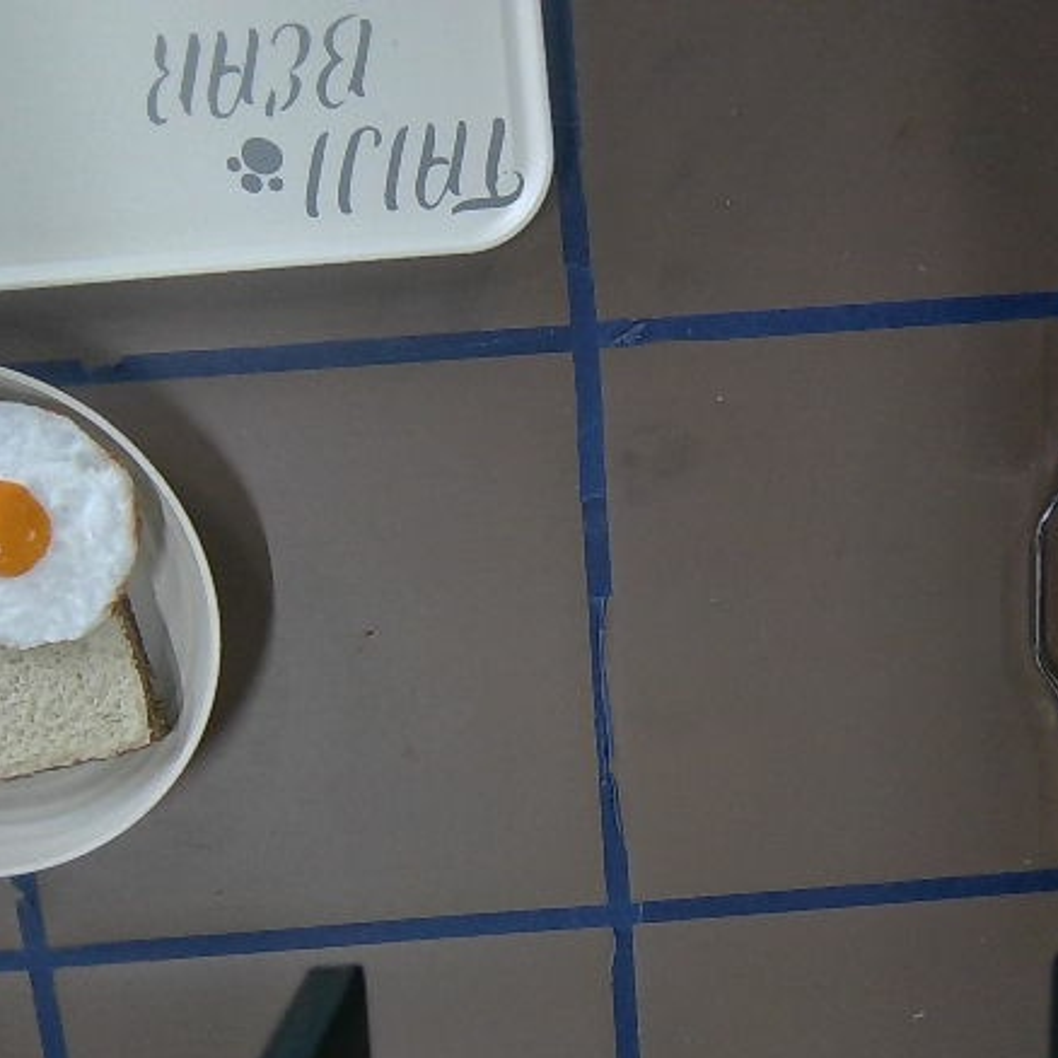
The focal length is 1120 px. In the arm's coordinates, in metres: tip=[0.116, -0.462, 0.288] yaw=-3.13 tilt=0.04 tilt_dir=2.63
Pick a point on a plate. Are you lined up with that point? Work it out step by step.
Plate: at (37, 822)
Where the gripper would land: (626, 630)
Error right in the image ≈ -0.233 m
Error up in the image ≈ -0.066 m
Image right, in the arm's axes = (cos(yaw), sin(yaw)) = (cos(-3.13), sin(-3.13)) = (-1.000, -0.012)
Image up, in the arm's axes = (-sin(yaw), cos(yaw)) = (0.012, -1.000)
Move = error right × image right + error up × image up = -0.233 × (-1.000, -0.012) + (-0.066) × (0.012, -1.000) = (0.232, 0.069) m
Goal = tip + move = (0.116, -0.462) + (0.232, 0.069) = (0.348, -0.393) m
Distance to move = √(0.232² + 0.069²) = 0.242 m
Lined up (within 0.02 m)? 0.242 ≥ 0.02, so no
